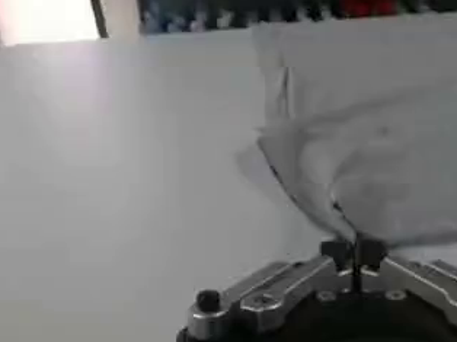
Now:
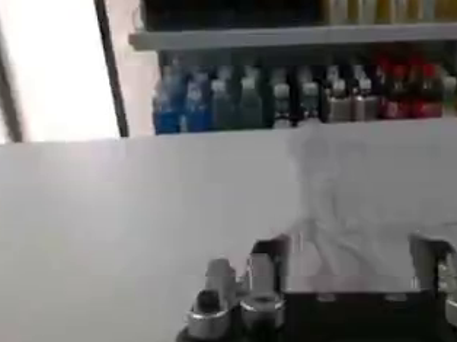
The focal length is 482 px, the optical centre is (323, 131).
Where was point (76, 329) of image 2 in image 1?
[112, 124]
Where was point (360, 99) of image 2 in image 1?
hidden
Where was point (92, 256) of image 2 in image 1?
[115, 95]
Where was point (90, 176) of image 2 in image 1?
[103, 59]
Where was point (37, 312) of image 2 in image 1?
[85, 119]
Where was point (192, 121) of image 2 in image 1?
hidden
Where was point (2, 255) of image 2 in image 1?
[52, 97]
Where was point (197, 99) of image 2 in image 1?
hidden
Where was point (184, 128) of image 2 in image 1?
hidden
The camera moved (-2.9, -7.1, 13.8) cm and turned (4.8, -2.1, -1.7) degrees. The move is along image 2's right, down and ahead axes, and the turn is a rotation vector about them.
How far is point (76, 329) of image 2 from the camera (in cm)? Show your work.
In image 1: (112, 124)
Lens distortion: small
Corrected for the turn = (112, 124) rotated by (-4.8, 2.1, 1.7) degrees = (132, 158)
Shift in y = 158 - 329 = -171 px
Pixels from centre = 158 - 131 = 27 px
Depth = (focal length · move down - pixels from centre · move ahead) / shift = (482 · (-7.1) - 27 · 13.8) / (-171) = (-3422.2 - 372.6) / (-171) = -3794.8 / (-171) = 22.2 cm
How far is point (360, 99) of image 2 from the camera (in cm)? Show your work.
In image 1: hidden, so can't triangulate
Estimated depth ≈ 121.0 cm
